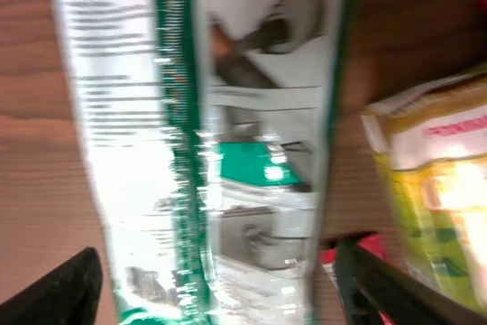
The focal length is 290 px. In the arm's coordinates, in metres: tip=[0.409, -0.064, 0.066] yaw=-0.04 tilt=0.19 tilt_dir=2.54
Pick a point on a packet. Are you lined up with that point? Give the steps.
Packet: at (434, 125)
Where the gripper would land: (232, 178)
Gap right in the picture ≈ 0.077 m
Gap up in the picture ≈ 0.042 m
Picture right, in the arm's axes = (cos(yaw), sin(yaw)) = (cos(-0.04), sin(-0.04)) = (0.999, -0.040)
Picture up, in the arm's axes = (-sin(yaw), cos(yaw)) = (0.040, 0.999)
Move = gap right × picture right + gap up × picture up = 0.077 × (0.999, -0.040) + 0.042 × (0.040, 0.999) = (0.079, 0.039) m
Goal = tip + move = (0.409, -0.064) + (0.079, 0.039) = (0.488, -0.025) m
Distance to move = √(0.079² + 0.039²) = 0.088 m
Lined up (within 0.02 m)? 0.088 ≥ 0.02, so no
